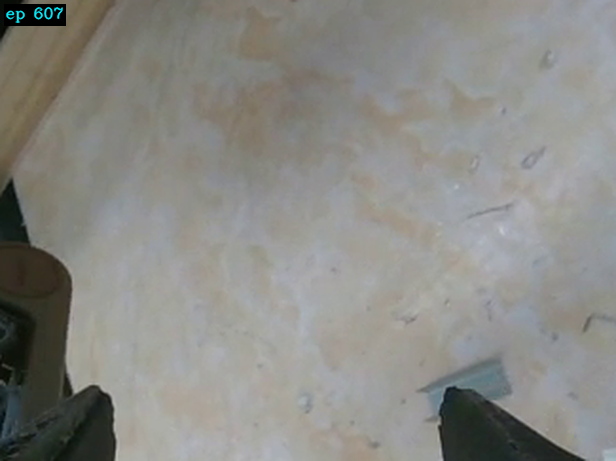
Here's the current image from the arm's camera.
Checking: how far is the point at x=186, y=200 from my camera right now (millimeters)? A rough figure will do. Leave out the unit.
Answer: 430
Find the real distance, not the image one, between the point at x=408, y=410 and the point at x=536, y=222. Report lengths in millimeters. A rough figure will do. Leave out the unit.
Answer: 90
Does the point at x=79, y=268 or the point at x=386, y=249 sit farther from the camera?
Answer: point at x=79, y=268
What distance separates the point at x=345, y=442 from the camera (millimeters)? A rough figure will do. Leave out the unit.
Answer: 316
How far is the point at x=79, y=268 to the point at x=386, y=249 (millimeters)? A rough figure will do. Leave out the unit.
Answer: 257
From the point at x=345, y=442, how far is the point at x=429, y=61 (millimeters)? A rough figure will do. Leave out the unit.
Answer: 169
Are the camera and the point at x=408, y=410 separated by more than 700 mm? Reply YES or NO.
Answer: NO
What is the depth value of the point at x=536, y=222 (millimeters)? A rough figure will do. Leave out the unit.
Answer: 278
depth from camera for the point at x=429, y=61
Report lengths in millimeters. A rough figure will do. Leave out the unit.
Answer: 329
